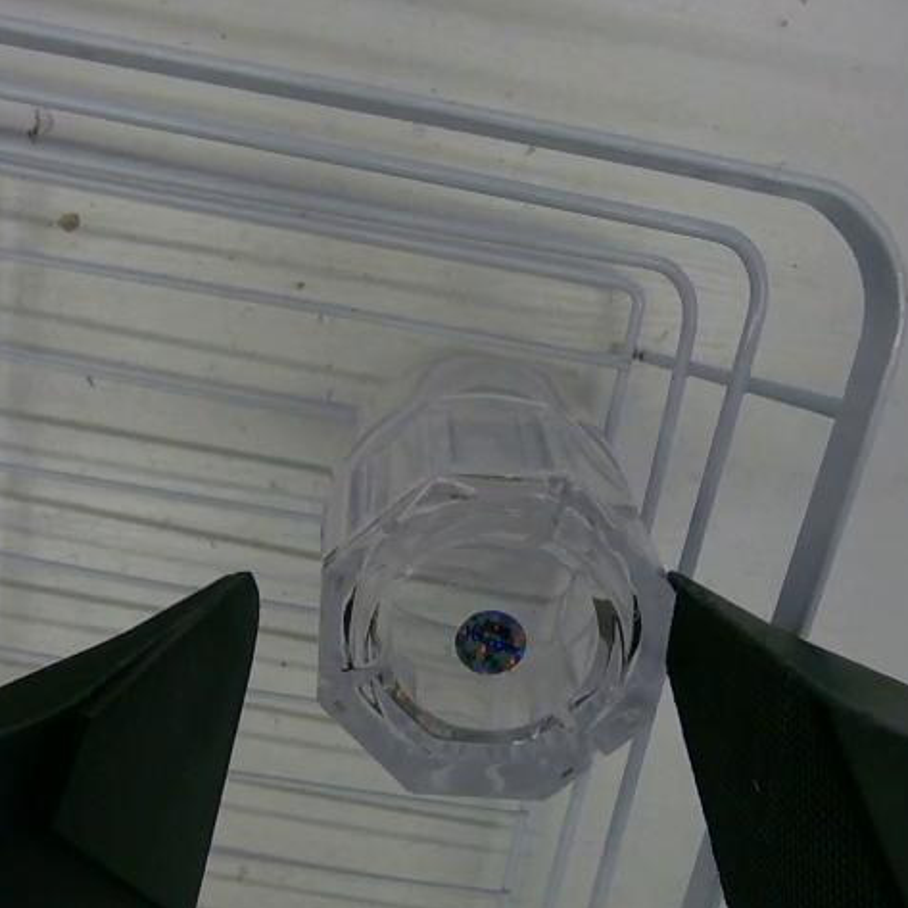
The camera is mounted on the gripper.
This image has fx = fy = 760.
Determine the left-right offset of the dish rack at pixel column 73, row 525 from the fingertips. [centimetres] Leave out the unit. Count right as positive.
-12.4
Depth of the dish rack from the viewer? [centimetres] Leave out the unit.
24.5
